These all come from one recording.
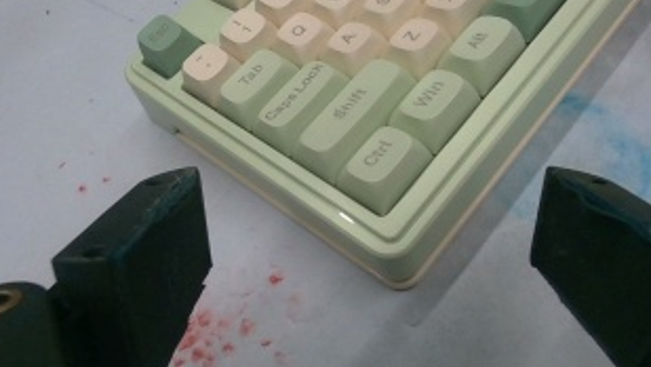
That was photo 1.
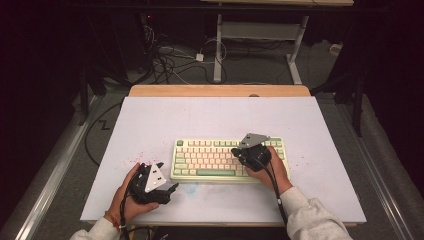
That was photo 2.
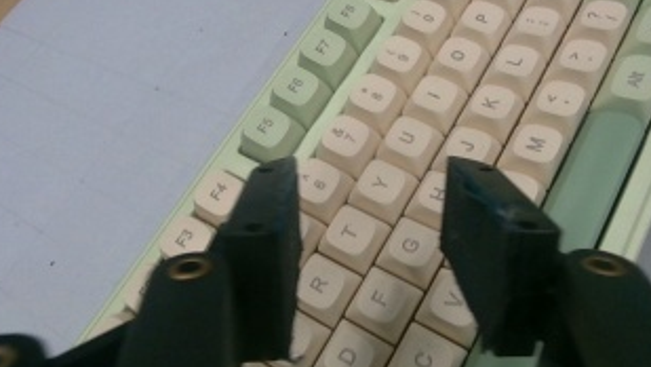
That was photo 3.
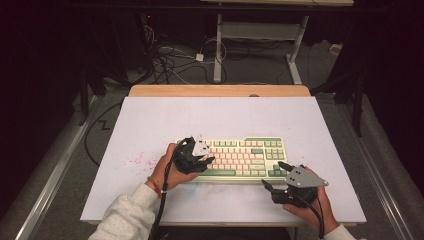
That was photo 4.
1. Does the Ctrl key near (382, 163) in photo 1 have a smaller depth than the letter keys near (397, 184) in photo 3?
Yes.
